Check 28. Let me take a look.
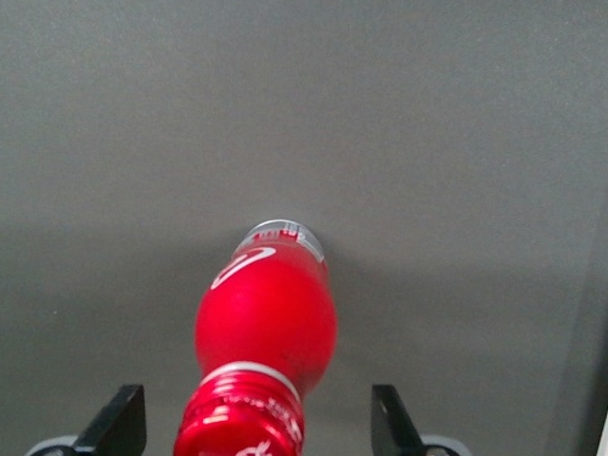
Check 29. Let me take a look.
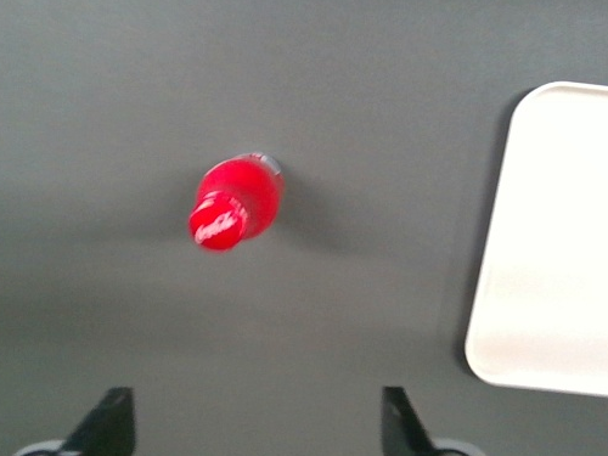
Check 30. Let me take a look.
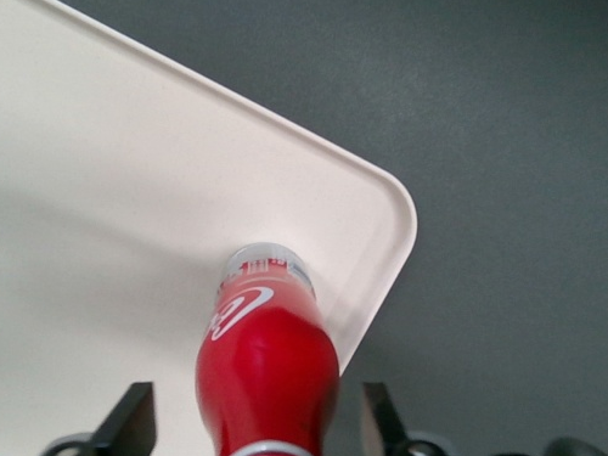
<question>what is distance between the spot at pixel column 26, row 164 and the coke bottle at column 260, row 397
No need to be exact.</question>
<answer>approximately 0.20m</answer>
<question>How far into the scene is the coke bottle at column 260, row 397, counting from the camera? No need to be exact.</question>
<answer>approximately 0.12m</answer>
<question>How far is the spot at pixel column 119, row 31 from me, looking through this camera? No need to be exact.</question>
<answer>approximately 0.24m</answer>
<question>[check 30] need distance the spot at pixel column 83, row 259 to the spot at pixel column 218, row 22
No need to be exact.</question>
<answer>approximately 0.15m</answer>
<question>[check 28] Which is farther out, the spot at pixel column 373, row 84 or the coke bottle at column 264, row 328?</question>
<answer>the spot at pixel column 373, row 84</answer>
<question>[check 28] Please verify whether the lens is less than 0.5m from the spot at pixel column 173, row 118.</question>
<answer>yes</answer>
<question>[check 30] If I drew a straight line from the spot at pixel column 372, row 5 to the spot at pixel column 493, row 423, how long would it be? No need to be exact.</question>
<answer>approximately 0.27m</answer>
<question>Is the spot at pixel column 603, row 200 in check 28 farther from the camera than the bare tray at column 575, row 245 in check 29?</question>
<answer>no</answer>
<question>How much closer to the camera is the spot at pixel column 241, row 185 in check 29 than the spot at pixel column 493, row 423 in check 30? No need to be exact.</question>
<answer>0.05m</answer>
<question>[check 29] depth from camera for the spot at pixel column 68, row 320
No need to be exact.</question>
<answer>approximately 0.43m</answer>
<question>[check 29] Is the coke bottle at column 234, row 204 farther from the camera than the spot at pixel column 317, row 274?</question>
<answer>no</answer>
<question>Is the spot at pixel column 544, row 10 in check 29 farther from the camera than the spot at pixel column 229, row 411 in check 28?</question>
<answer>yes</answer>
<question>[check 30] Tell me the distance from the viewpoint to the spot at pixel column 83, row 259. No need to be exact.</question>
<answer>approximately 0.26m</answer>
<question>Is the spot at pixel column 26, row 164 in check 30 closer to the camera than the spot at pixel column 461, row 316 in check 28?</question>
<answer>yes</answer>
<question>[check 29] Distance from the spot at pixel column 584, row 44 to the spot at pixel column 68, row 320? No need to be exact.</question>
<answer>approximately 0.51m</answer>
